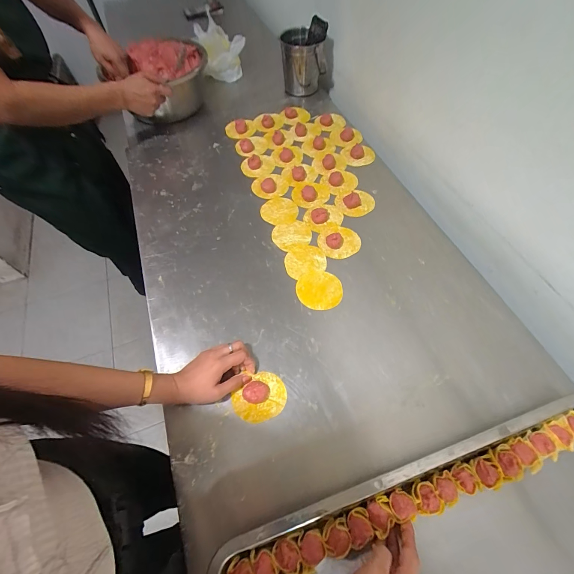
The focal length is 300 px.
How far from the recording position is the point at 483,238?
2.014 feet

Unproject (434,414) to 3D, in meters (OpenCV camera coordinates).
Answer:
(0.221, 0.191, 0.454)

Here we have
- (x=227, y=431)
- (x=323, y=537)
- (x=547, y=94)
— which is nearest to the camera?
(x=323, y=537)

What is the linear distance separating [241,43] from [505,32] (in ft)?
2.243

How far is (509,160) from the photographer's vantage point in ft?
1.879

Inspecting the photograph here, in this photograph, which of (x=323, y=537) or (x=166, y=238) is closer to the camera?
(x=323, y=537)

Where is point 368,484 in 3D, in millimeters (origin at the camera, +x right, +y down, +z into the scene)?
(100, 242, 374)

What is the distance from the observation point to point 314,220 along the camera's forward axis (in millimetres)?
646

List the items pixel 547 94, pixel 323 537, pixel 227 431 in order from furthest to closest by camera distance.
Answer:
pixel 547 94, pixel 227 431, pixel 323 537

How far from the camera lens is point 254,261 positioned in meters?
0.612

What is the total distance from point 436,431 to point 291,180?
0.572m

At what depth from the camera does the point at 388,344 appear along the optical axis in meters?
0.500

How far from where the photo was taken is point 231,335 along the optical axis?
53.2 centimetres

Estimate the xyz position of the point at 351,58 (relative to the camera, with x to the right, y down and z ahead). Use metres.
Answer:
(0.161, -0.573, 0.763)

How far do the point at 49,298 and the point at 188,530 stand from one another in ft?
5.587

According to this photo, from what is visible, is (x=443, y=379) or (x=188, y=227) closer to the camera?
(x=443, y=379)

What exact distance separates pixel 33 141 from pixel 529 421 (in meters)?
1.044

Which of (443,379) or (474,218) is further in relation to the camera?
(474,218)

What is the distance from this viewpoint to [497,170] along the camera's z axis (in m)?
0.587

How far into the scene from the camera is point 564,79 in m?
0.493

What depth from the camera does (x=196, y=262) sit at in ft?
2.027

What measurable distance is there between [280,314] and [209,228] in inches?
10.58

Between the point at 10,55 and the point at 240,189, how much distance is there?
51.4 centimetres
